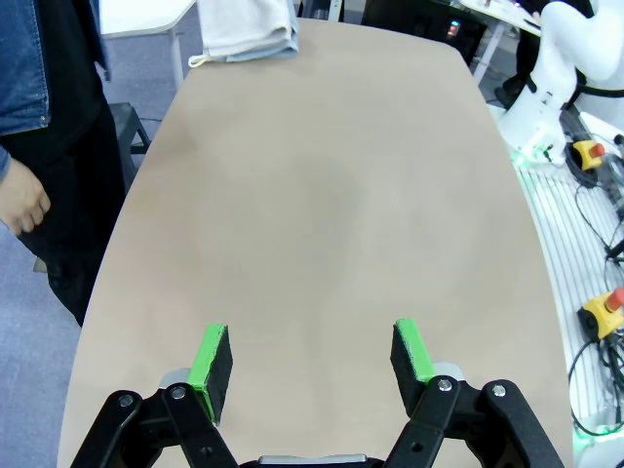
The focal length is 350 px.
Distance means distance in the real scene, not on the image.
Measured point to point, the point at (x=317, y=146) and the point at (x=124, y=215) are 11.3 inches apart.
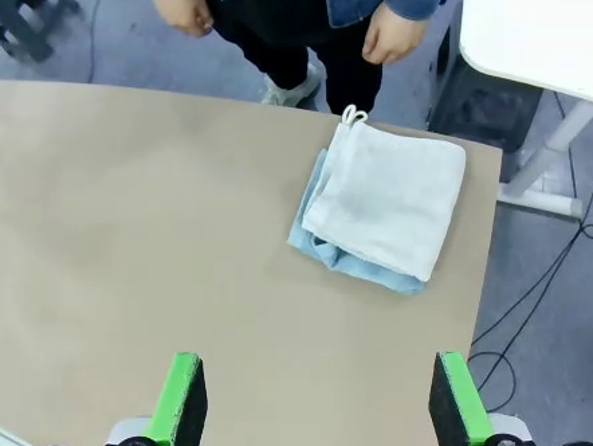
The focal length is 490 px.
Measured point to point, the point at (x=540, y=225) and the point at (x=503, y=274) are 8.4 inches apart.
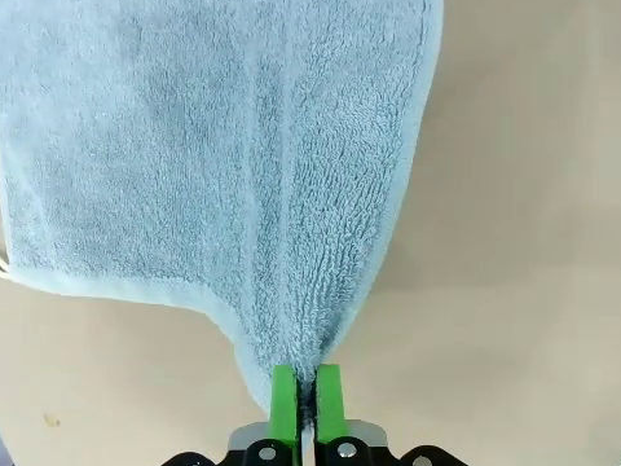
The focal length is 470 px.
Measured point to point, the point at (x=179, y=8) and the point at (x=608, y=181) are 10.2 inches apart.
